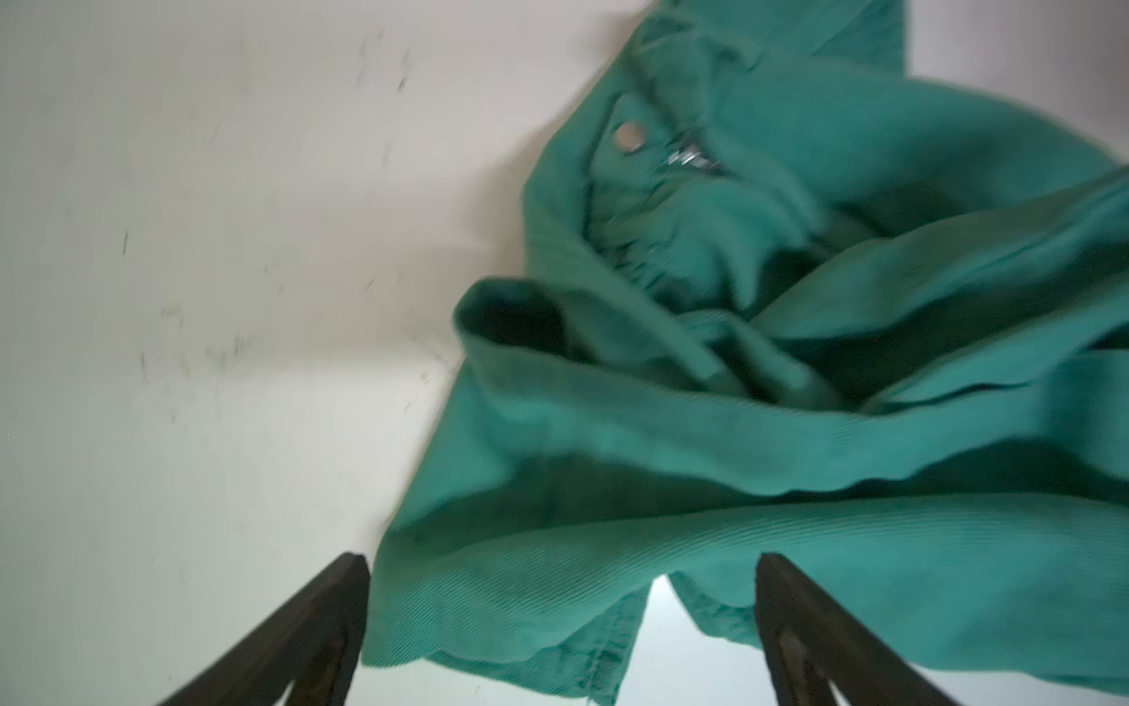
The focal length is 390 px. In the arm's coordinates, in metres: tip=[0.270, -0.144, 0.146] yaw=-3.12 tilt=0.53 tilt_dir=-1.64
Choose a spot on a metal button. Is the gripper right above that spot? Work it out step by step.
Metal button: at (629, 133)
Going straight down, the gripper lands at: (548, 460)
Offset right in the picture ≈ 0.045 m
Offset up in the picture ≈ 0.170 m
Picture right, in the arm's axes = (cos(yaw), sin(yaw)) = (cos(-3.12), sin(-3.12)) = (-1.000, -0.022)
Picture up, in the arm's axes = (-sin(yaw), cos(yaw)) = (0.022, -1.000)
Move = offset right * picture right + offset up * picture up = 0.045 * (-1.000, -0.022) + 0.170 * (0.022, -1.000) = (-0.041, -0.171) m
New position = tip + move = (0.270, -0.144) + (-0.041, -0.171) = (0.229, -0.315) m
Length of the move = sqrt((-0.041)^2 + (-0.171)^2) = 0.176 m
Lined up (within 0.02 m)? 0.176 >= 0.02, so no
